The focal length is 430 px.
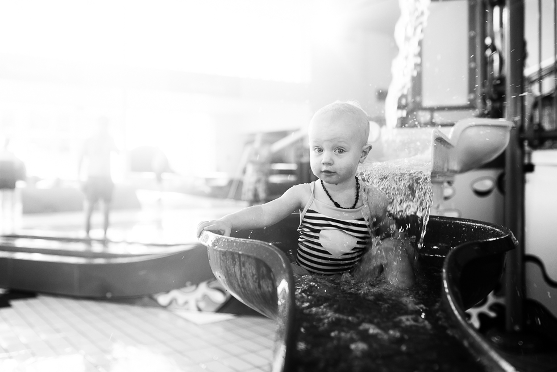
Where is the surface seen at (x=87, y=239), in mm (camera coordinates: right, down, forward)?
(-1578, 443, 3531)

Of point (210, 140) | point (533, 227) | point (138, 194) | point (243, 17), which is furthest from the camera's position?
point (210, 140)

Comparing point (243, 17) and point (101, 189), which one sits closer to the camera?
point (101, 189)

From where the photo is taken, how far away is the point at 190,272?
259cm

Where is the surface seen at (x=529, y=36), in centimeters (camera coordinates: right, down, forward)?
(228, -136, 389)

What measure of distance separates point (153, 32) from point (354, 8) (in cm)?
299

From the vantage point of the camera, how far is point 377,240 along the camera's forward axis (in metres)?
1.12

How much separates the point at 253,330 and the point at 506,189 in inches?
60.1

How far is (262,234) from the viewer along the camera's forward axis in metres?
1.20

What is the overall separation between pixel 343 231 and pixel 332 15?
646 centimetres

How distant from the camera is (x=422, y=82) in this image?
4.30 metres

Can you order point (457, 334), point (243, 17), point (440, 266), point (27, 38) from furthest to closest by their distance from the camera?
point (243, 17)
point (27, 38)
point (440, 266)
point (457, 334)

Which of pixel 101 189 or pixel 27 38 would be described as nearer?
pixel 101 189

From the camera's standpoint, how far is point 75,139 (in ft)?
25.3

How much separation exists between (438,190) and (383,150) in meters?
0.39

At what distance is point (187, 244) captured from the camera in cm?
300

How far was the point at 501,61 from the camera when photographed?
8.86ft

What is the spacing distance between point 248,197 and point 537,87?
3615 mm

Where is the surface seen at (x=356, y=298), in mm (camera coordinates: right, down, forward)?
(153, 220, 837)

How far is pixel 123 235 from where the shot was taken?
4.31m

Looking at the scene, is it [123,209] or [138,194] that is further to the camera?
[138,194]

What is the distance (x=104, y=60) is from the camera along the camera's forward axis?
579cm

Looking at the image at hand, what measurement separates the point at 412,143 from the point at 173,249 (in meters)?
1.68
